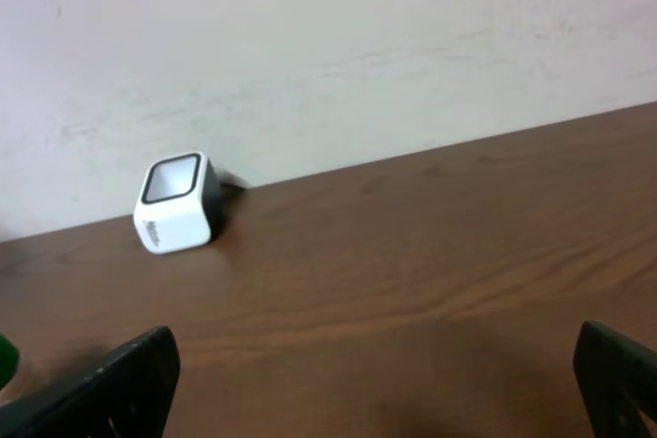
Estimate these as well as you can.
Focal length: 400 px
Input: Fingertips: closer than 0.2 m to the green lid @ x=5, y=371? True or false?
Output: False
